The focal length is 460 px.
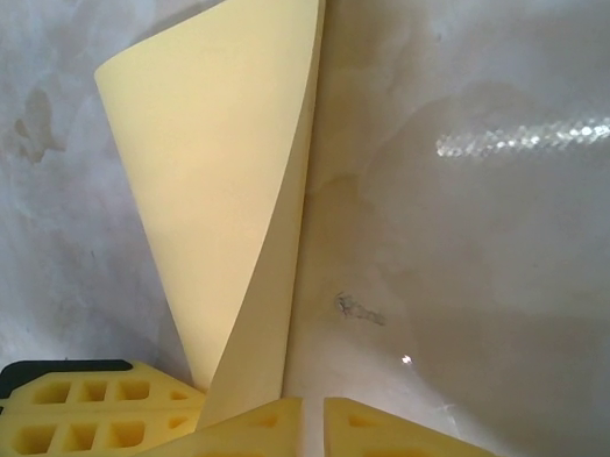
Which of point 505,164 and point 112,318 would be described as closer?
point 505,164

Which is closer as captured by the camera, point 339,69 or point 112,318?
point 339,69

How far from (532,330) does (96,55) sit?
0.150m

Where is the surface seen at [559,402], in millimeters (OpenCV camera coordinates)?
(46, 32, 80)

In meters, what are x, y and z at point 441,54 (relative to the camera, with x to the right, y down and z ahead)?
(0.024, -0.031, 0.082)

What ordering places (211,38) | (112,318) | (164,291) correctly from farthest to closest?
1. (112,318)
2. (164,291)
3. (211,38)

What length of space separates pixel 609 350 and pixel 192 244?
102 millimetres

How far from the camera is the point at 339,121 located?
0.098 metres

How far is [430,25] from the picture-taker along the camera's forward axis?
82mm

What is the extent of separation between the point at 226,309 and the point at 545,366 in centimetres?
8.5

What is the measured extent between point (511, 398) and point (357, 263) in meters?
0.041

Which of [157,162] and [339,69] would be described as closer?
[339,69]

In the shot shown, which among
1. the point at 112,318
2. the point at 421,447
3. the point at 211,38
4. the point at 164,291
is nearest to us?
the point at 421,447

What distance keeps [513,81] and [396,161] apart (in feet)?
0.083

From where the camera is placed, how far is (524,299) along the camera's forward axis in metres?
0.081

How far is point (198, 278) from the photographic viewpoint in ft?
0.439

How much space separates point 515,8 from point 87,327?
201 millimetres

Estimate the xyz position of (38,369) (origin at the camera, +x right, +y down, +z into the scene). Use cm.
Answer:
(-8.7, 4.6, 14.7)

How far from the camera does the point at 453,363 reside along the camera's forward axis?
0.092m

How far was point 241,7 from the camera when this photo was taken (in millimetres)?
107

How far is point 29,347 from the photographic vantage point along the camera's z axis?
261 mm

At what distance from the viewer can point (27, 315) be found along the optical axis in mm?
252

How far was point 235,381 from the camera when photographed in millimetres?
109
